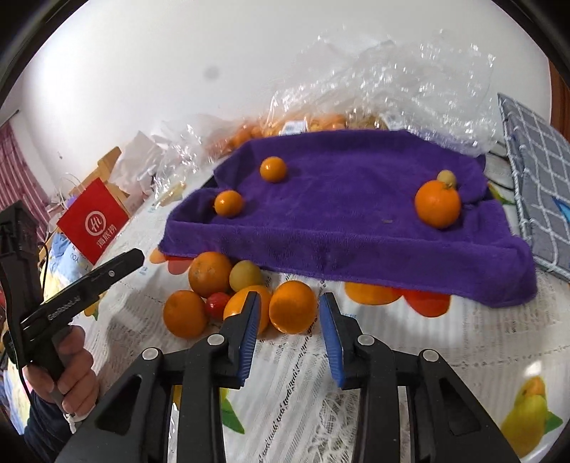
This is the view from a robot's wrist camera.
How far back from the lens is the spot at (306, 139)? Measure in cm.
about 30 centimetres
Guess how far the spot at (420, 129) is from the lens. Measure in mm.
about 222 millimetres
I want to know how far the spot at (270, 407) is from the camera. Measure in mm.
about 109 millimetres
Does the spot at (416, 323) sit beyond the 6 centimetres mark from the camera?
yes
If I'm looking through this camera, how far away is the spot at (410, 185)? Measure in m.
about 0.21 metres
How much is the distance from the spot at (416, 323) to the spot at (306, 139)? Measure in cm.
about 28 centimetres
